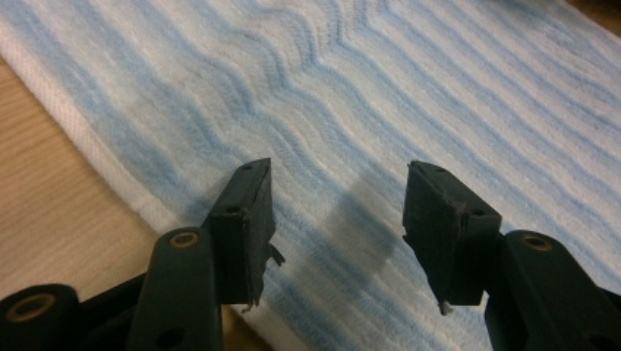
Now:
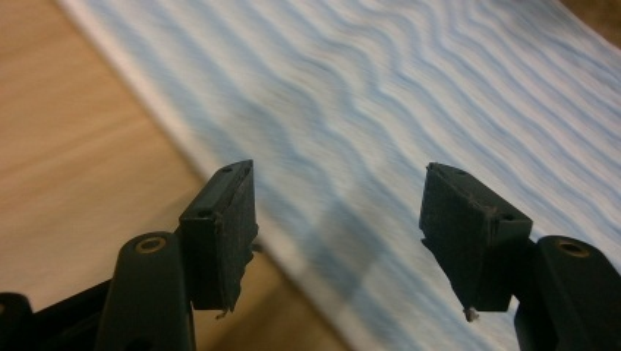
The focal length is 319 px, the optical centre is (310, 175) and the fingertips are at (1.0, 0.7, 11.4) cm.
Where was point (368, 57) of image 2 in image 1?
[305, 24]
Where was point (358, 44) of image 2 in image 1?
[293, 9]
